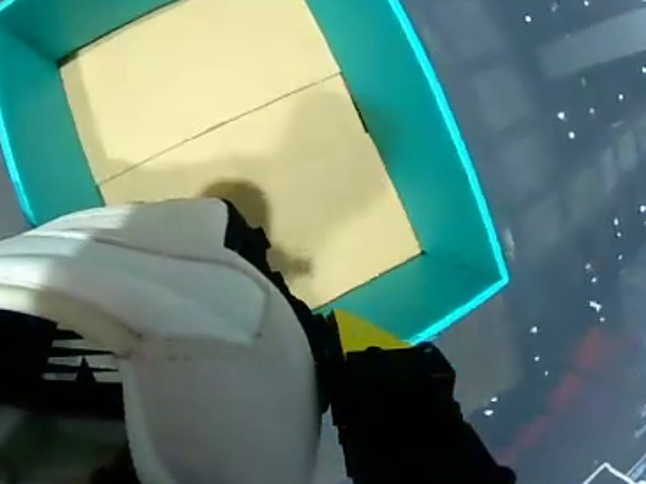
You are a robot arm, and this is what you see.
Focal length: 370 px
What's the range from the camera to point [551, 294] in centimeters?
48 cm
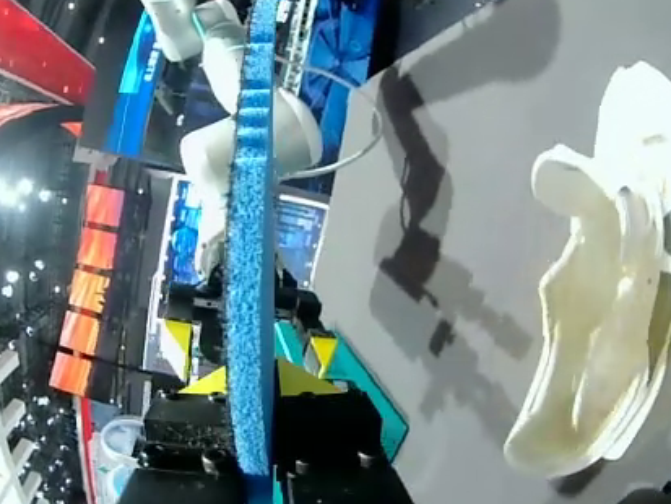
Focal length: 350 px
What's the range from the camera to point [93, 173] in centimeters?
468 cm
